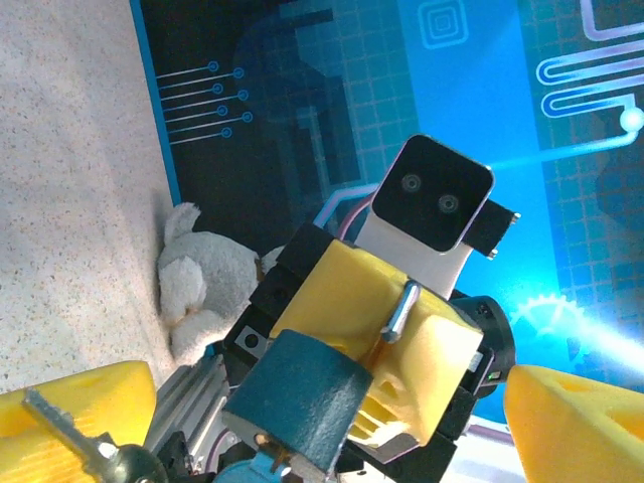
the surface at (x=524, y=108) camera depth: 64.2 cm
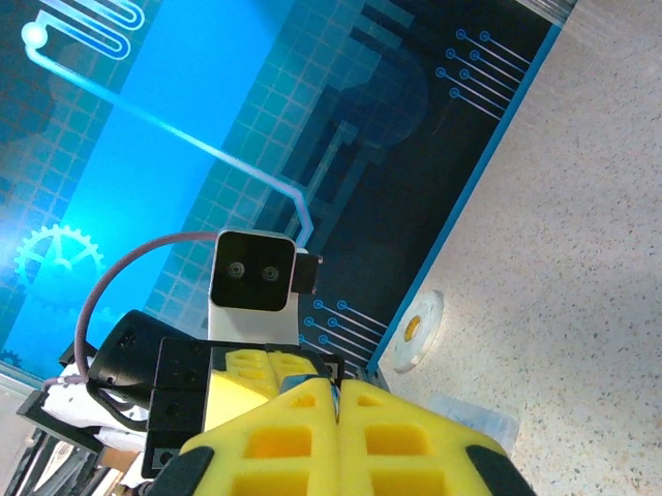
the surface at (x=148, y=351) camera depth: 26.1 cm
